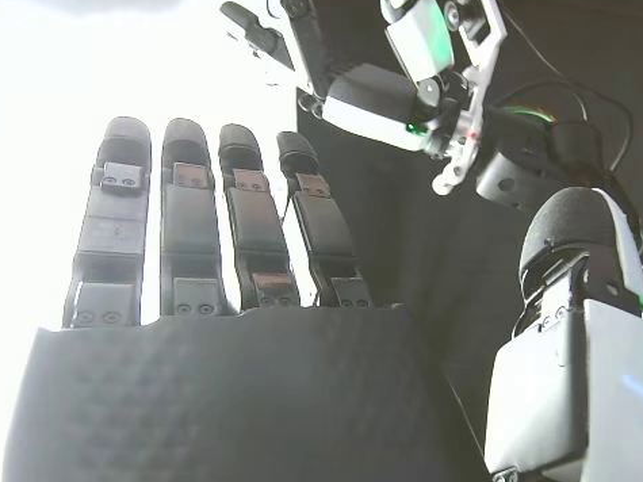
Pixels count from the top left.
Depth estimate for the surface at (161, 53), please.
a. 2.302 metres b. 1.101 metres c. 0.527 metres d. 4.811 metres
c

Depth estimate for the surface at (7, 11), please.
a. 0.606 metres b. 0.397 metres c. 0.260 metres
b

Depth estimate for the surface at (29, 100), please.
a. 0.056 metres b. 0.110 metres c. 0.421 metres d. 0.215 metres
c

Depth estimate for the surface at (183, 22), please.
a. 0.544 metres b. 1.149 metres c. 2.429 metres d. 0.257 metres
a

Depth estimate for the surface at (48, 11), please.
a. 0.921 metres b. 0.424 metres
b

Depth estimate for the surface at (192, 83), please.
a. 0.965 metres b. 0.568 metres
b

